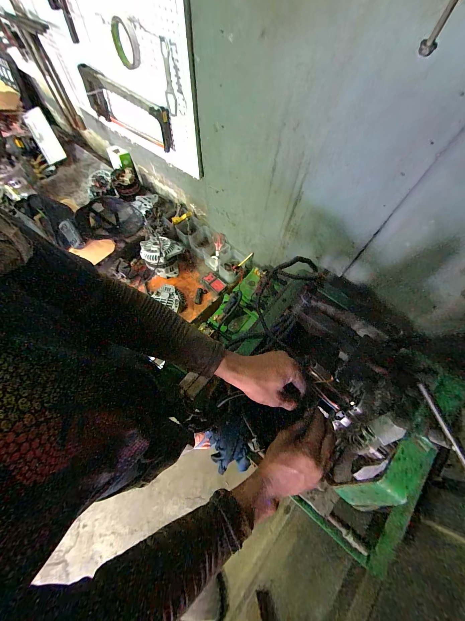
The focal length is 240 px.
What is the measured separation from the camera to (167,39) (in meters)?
0.569

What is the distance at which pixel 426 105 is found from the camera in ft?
1.264

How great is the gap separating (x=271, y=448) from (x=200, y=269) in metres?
0.840

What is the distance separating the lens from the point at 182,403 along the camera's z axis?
595 mm

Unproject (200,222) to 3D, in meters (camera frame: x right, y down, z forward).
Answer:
(-0.148, -0.405, 1.105)

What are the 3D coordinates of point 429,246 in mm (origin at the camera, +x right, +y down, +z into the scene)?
(447, -146, 546)

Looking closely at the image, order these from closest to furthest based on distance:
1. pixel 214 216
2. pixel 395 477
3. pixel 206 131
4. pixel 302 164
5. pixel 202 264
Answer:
pixel 395 477, pixel 302 164, pixel 206 131, pixel 214 216, pixel 202 264

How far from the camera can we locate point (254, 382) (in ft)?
1.157

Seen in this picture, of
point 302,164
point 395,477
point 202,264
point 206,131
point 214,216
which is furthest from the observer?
point 202,264

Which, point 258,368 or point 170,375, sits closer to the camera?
point 258,368

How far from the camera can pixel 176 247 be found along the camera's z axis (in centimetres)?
98.5

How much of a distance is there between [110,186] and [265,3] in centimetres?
89.1

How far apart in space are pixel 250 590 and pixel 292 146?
1556 mm

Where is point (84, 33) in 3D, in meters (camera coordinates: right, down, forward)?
(-0.440, -0.823, 0.717)

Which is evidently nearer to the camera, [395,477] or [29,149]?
[395,477]

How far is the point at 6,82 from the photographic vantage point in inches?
47.31

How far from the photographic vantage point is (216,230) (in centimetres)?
104.8

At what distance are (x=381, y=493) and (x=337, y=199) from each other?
23.00 inches

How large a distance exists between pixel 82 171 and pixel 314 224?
4.025 ft

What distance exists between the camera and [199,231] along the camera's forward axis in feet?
3.631

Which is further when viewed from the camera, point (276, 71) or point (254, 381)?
point (276, 71)

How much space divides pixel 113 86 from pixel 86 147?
0.799 meters

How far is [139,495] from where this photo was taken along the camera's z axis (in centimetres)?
119.7
